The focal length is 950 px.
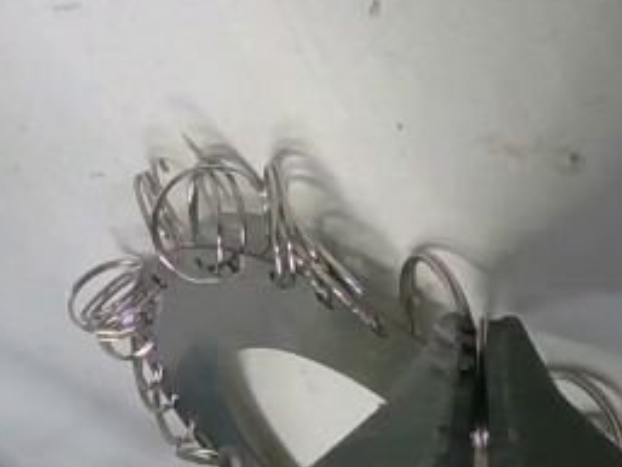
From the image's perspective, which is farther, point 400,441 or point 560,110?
point 560,110

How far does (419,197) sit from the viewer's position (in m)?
0.15

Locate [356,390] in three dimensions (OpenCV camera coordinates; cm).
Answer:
(1.0, 3.4, 20.7)

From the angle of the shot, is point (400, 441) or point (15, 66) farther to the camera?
point (15, 66)

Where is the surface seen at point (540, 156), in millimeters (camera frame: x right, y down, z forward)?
(31, -11, 125)

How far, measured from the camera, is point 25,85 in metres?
0.23

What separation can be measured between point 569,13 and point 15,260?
244 mm

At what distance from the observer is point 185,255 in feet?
0.71

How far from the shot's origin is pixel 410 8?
0.13 metres

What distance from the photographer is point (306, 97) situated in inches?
6.15

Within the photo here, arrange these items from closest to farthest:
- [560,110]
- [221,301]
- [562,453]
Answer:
[562,453]
[560,110]
[221,301]

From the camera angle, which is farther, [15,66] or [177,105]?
[15,66]

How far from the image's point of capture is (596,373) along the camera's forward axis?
0.473 feet

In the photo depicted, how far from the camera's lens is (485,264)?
14.9 centimetres

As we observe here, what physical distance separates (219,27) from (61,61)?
6.1 centimetres

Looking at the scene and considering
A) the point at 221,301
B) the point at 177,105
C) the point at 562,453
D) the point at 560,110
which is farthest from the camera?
the point at 221,301

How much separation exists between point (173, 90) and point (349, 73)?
52 mm

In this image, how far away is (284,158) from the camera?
0.17 metres

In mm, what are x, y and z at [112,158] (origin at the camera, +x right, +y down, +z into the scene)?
(-43, -17, 222)

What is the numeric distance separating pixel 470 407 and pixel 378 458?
1.7 centimetres

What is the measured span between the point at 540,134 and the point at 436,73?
0.02m

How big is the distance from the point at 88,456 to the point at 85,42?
255 millimetres

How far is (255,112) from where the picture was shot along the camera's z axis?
16.9cm
